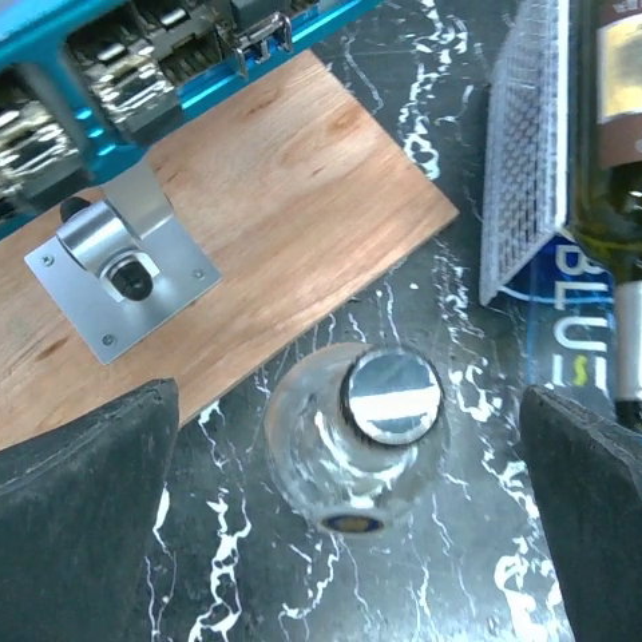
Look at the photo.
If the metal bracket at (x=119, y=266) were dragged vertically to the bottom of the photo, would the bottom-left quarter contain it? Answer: Yes
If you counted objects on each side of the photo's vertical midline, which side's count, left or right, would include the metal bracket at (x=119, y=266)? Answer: Left
